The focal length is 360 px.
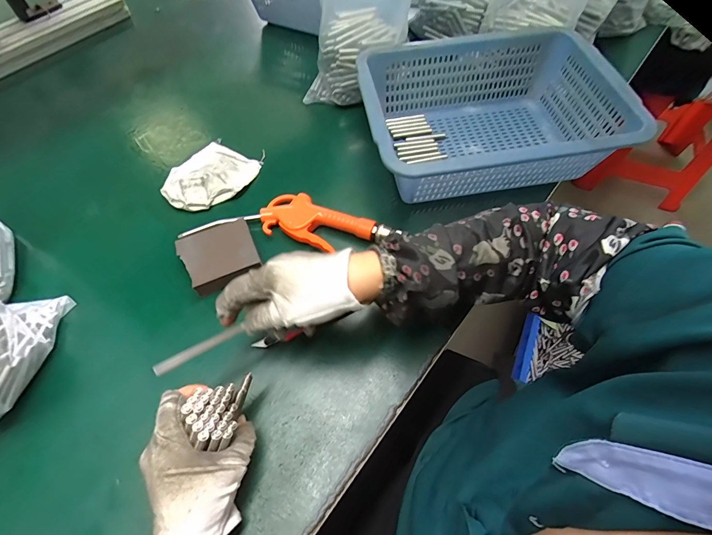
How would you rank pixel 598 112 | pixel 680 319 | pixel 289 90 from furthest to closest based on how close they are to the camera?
pixel 289 90 → pixel 598 112 → pixel 680 319

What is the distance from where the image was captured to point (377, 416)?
0.33 metres

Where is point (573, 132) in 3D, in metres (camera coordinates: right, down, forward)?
(0.300, -0.185, 0.491)

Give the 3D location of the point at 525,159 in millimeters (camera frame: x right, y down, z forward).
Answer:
(175, -112, 369)

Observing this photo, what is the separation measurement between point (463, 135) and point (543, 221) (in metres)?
0.28

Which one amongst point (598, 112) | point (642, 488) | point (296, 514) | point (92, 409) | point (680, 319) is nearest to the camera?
point (642, 488)

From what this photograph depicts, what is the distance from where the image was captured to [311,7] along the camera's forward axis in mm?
593

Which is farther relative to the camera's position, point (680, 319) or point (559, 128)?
point (559, 128)

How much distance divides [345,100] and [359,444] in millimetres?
476

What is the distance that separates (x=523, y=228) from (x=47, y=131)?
762mm

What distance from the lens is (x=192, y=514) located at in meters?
0.25

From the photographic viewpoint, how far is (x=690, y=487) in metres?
0.15

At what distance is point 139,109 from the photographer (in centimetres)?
59.6

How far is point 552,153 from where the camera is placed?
1.212 ft

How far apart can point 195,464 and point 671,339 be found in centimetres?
31.8

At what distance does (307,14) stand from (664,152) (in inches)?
82.93

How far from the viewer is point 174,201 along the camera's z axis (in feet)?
1.50

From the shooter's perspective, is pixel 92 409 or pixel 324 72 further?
pixel 324 72

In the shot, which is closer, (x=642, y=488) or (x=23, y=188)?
(x=642, y=488)

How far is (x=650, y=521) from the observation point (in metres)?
0.16

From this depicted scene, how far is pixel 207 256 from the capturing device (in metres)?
0.40

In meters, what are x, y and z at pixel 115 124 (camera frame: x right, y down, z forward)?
(-0.400, -0.238, 0.593)

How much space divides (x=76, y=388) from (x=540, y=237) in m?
0.46
